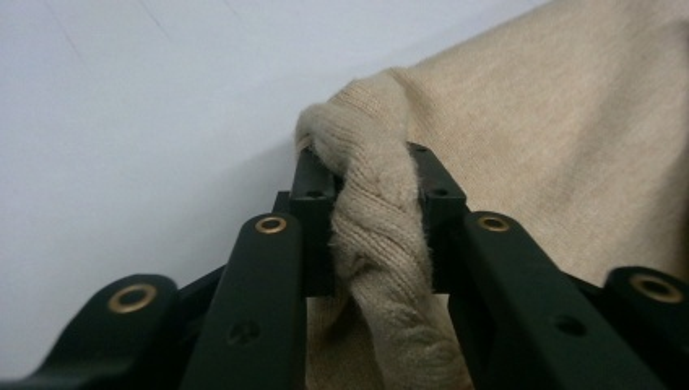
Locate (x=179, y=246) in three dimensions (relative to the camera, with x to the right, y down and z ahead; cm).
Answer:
(-4.8, 1.5, 10.1)

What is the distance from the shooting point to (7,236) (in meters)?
0.10

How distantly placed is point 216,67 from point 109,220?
0.07 metres

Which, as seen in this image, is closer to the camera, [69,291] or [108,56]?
[69,291]

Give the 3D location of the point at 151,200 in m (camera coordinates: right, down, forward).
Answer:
(-0.058, 0.002, 0.106)

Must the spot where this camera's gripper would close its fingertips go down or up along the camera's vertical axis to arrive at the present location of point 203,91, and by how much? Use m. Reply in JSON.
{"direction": "up", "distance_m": 0.033}

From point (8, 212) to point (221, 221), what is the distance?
57mm

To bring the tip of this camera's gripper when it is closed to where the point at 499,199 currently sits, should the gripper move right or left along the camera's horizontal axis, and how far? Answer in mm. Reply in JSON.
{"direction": "right", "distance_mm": 55}

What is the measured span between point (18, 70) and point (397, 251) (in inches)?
5.50

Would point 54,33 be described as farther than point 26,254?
Yes

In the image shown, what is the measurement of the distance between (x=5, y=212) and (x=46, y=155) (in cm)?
2.0

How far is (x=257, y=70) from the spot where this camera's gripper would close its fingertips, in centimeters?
6.7

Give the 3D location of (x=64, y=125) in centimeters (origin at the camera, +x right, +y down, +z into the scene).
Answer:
(-9.0, -2.2, 11.2)

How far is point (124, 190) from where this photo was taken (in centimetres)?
10.6

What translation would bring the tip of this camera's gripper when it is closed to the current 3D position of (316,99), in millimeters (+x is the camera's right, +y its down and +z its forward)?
(-16, -32, 29)

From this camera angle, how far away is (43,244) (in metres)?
0.10

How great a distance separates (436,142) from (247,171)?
73 mm

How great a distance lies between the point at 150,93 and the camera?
0.12 meters

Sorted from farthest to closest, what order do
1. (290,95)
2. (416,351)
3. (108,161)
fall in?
1. (290,95)
2. (108,161)
3. (416,351)

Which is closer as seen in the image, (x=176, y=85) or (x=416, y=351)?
(x=416, y=351)

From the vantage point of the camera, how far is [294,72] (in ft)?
0.46

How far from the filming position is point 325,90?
140 millimetres

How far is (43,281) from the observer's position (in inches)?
3.59

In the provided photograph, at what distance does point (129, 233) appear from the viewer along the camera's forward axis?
0.331ft

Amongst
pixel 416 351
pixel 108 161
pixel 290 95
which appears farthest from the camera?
pixel 290 95

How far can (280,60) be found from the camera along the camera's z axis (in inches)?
5.62
